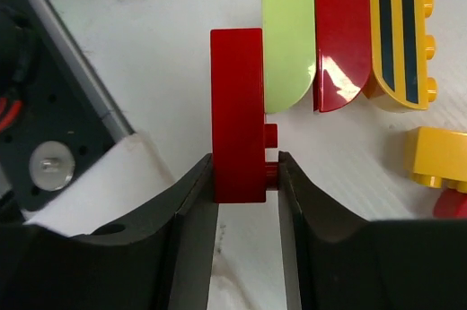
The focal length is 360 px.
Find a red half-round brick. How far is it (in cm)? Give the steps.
Pixel: (339, 22)
Edge pixels: (316, 26), (369, 25)
Apparent size = sqrt((369 - 316)^2 + (26 - 25)^2) = 53 px
Physical size ≈ 1.9 cm
Distance = focal length * physical size / apparent size = 360 * 1.9 / 53 = 12.9 cm
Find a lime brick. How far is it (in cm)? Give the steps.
Pixel: (288, 58)
Edge pixels: (263, 49), (315, 47)
Apparent size = sqrt((315 - 263)^2 + (49 - 47)^2) = 52 px
Physical size ≈ 1.8 cm
Distance = focal length * physical size / apparent size = 360 * 1.8 / 52 = 12.5 cm
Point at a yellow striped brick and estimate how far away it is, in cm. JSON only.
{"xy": [401, 22], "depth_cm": 12.4}
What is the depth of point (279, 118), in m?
0.19
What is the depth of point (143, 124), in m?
0.21
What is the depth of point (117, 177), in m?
0.20
